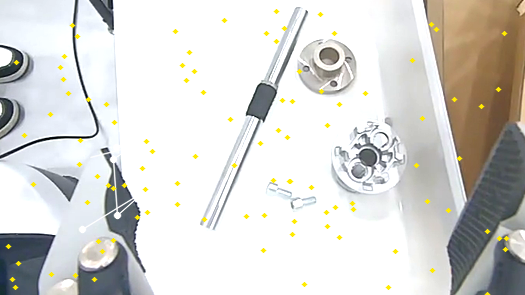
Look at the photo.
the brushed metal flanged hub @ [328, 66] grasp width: 55 mm
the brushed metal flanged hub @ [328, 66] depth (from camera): 339 mm
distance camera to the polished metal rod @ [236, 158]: 322 mm
